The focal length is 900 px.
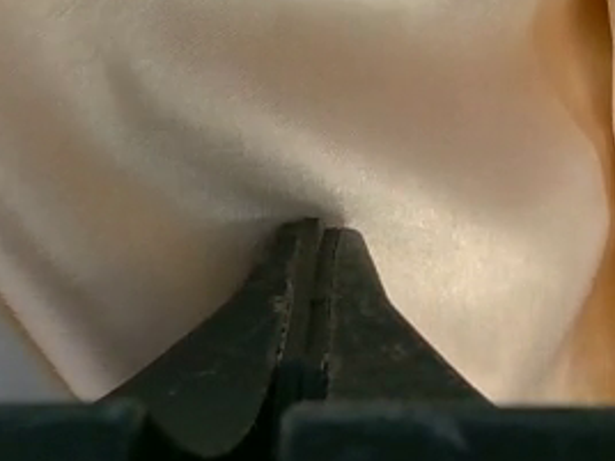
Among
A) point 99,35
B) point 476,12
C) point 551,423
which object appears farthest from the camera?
point 476,12

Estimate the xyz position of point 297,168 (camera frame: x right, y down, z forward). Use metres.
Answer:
(-0.001, -0.010, 0.141)

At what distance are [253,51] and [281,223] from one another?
2.9cm

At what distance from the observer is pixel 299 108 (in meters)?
0.138

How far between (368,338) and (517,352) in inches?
3.91

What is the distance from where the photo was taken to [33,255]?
0.406 ft

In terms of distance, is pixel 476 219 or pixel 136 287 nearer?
pixel 136 287

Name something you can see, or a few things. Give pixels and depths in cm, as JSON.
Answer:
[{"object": "cloth", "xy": [189, 17], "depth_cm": 12.3}]

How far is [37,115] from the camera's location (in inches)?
4.56

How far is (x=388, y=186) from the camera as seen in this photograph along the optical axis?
0.153 metres

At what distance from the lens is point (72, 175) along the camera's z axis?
122 mm

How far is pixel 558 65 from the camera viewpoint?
0.167 meters

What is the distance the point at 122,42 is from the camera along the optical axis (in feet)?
0.388

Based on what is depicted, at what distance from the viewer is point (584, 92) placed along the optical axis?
172 mm

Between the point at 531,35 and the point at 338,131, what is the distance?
44 millimetres

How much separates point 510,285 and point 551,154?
0.027 meters

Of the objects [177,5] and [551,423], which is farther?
[177,5]

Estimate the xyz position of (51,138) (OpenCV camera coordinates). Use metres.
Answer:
(-0.033, -0.012, 0.118)
